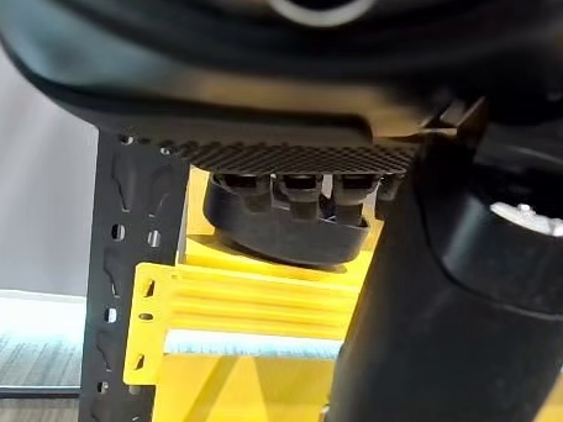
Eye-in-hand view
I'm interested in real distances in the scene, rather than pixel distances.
Between the point at <301, 279> and the point at <21, 411>, the distance is 91.1 centimeters.
The depth of the point at <116, 231> is 28.6 centimeters.
The point at <58, 370> is at a depth of 101.3 centimeters.
Of the point at <301, 279> and the point at <396, 242>, the more remote from the camera is the point at <301, 279>.
Relative to the point at <416, 178>, the point at <21, 411> is further back by 82.3 centimeters.
